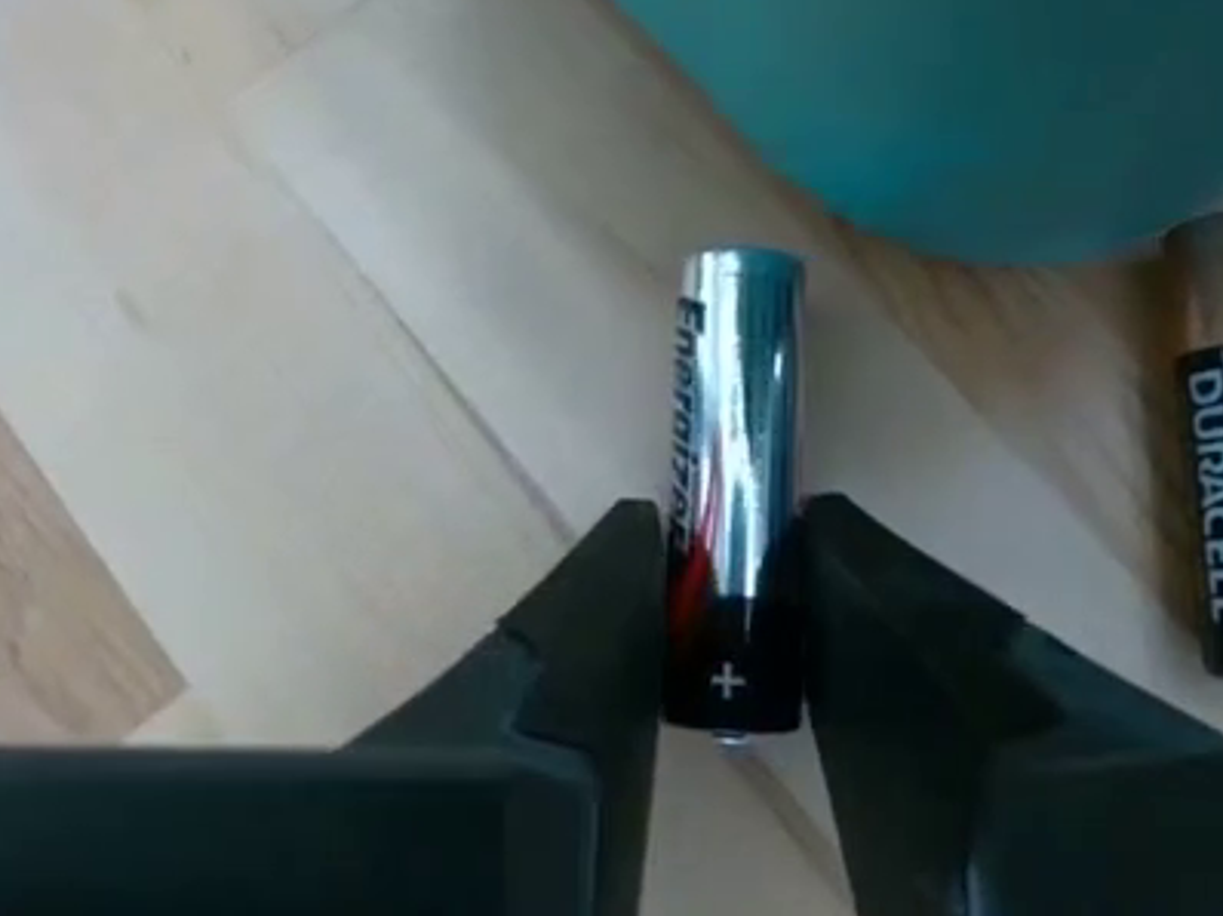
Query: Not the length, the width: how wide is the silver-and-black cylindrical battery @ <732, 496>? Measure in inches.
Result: 0.4 in.
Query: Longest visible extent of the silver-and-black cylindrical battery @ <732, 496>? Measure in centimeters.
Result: 4.4 cm.
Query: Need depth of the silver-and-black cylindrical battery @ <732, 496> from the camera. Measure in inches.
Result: 3.5 in.
